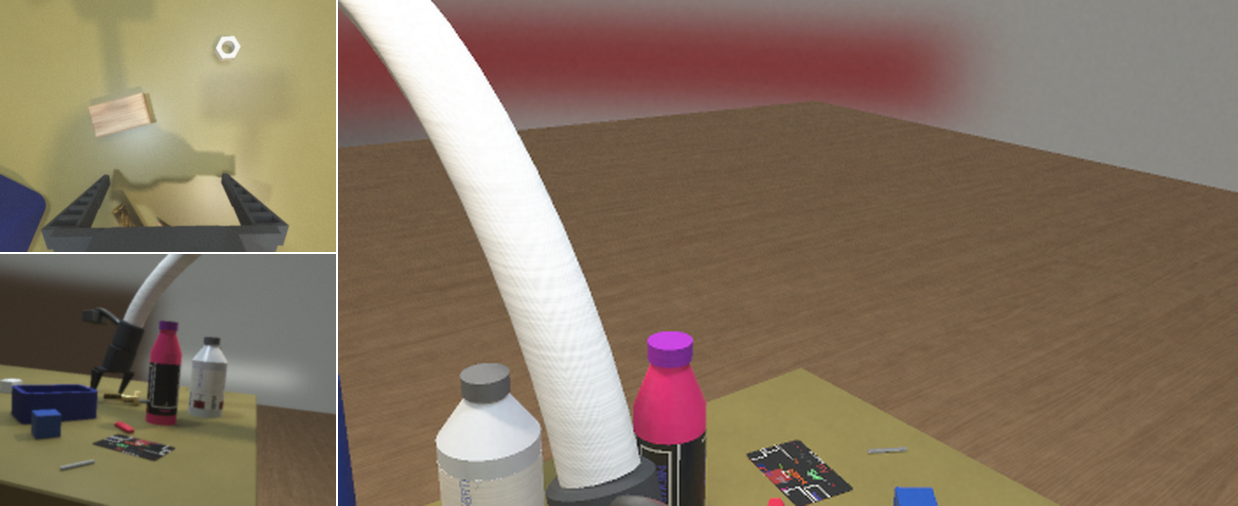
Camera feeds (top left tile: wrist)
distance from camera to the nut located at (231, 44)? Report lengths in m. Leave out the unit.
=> 0.144
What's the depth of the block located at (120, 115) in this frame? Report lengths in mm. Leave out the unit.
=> 141
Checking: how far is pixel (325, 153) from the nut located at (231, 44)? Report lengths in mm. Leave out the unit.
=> 119
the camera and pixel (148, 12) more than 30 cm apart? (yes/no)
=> no
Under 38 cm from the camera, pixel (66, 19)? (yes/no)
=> yes
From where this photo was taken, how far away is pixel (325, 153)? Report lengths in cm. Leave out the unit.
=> 14.8
